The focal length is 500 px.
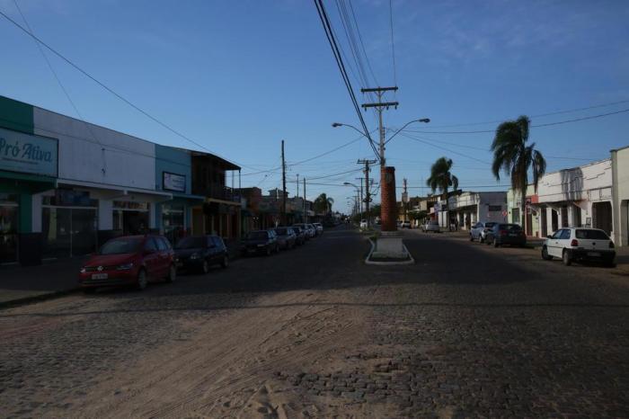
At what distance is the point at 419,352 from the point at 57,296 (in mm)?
10681

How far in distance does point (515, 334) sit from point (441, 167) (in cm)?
6323

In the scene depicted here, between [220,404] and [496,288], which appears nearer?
[220,404]

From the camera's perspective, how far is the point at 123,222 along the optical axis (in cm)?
2742

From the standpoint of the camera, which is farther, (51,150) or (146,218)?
(146,218)

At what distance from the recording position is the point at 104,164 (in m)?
25.1

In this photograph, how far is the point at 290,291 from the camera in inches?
511

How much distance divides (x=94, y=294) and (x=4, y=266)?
24.6ft

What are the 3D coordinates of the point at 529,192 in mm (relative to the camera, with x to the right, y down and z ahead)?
(19237, -1486, 45062)

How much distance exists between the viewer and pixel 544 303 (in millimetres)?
10711

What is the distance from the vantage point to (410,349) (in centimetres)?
701

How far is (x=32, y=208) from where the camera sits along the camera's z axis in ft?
66.2

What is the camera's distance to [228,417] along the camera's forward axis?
4625 millimetres

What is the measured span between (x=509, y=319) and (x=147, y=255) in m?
10.2

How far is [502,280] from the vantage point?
1492 centimetres

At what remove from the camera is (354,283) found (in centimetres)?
1420

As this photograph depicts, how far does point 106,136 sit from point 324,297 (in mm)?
18340

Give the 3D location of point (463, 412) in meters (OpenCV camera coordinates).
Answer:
(1.39, 1.89, 4.71)

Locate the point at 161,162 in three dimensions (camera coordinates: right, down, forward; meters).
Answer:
(-9.54, -2.94, 31.39)

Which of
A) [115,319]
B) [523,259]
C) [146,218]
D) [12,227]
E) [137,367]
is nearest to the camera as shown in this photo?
[137,367]

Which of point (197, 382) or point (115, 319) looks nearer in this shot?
point (197, 382)

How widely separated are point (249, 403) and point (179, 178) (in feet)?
98.6

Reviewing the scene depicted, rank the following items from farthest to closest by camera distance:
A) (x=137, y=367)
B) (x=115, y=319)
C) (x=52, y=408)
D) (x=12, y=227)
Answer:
(x=12, y=227)
(x=115, y=319)
(x=137, y=367)
(x=52, y=408)
